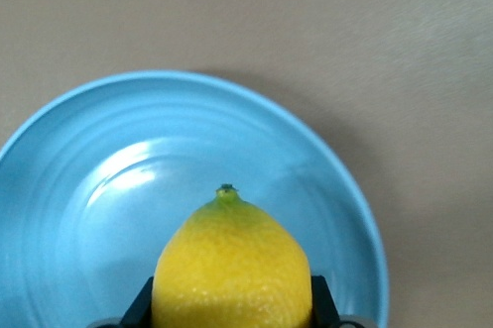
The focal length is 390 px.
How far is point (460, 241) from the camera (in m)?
0.180
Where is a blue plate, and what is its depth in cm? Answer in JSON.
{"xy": [86, 193], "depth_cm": 19.2}
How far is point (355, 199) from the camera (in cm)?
15.7
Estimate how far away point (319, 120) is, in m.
0.182
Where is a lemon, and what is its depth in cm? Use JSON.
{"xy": [232, 300], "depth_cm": 11.2}
